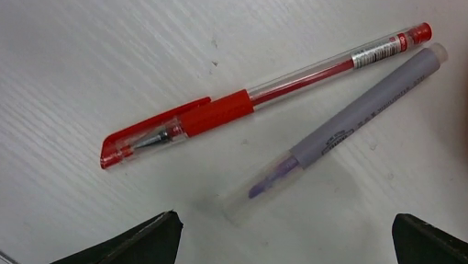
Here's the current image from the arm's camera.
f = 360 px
the grey pen at (425, 63) along-axis offset from fingertips (centimeters) = 5.6
the grey pen at (425, 63) left or right of hand = right
the red pen at (200, 116) horizontal offset from tool tip (centimeters; positive means right) = -3.4
